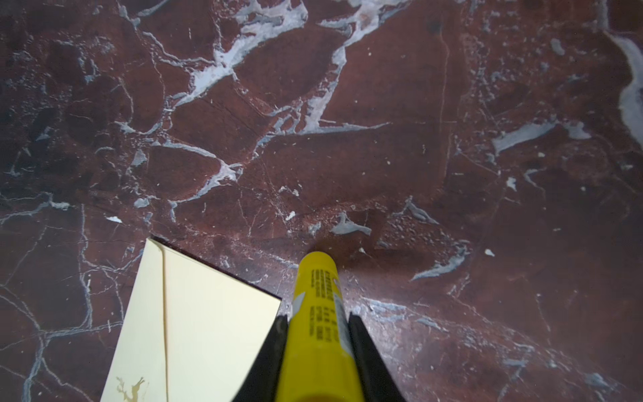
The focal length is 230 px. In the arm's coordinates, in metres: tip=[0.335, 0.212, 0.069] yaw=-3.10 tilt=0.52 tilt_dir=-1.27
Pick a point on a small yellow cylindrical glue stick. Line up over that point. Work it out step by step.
Small yellow cylindrical glue stick: pixel (318, 376)
Spot straight below the gripper: (317, 326)
Error right in the picture ≈ 0.005 m
Error up in the picture ≈ 0.005 m (as if seen from straight overhead; perspective puts the point's pixel below the landing spot)
Picture right, in the arm's axes = (cos(yaw), sin(yaw)) = (cos(-3.10), sin(-3.10)) = (-0.999, -0.042)
Picture up, in the arm's axes = (-sin(yaw), cos(yaw)) = (0.042, -0.999)
Move = error right × picture right + error up × picture up = 0.005 × (-0.999, -0.042) + 0.005 × (0.042, -0.999) = (-0.005, -0.005) m
New position = tip + move = (0.335, 0.212) + (-0.005, -0.005) = (0.330, 0.207) m
Length of the move = √((-0.005)² + (-0.005)²) = 0.007 m
Lined up before the move (within 0.02 m)? 0.007 < 0.02, so yes
